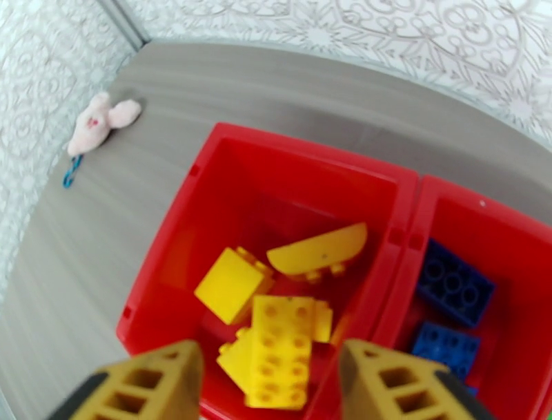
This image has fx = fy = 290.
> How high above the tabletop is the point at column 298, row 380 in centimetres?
4.4 cm
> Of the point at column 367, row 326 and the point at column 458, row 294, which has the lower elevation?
the point at column 458, row 294
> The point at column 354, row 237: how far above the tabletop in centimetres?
3.4 cm
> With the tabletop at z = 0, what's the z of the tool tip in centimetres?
10.4 cm
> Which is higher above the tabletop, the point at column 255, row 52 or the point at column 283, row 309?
the point at column 283, row 309
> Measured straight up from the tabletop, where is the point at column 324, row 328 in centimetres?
3.3 cm
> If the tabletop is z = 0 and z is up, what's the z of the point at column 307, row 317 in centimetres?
4.5 cm
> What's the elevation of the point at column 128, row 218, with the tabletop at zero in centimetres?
0.0 cm
